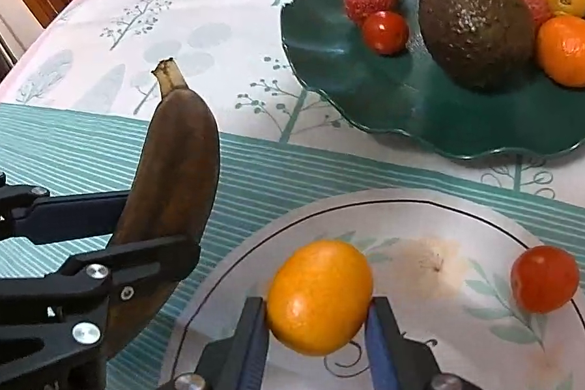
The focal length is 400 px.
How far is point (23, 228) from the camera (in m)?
0.121
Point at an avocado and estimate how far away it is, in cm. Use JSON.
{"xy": [475, 30], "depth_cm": 16.7}
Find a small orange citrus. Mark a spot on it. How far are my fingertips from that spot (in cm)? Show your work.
Where the fingertips would meet: pixel (319, 313), depth ≈ 12.9 cm
Small orange citrus: pixel (320, 305), depth ≈ 10.8 cm
Forward = object depth - fingertip depth = 10.8 - 12.9 = -2.1 cm
Right of the fingertips ≈ 0.0 cm
Down from the fingertips ≈ -0.8 cm
Total distance = √(forward² + right² + down²) = √((-2.1)² + 0.0² + (-0.8)²) = 2.2 cm
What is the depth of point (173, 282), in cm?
14.2
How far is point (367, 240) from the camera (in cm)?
18.3
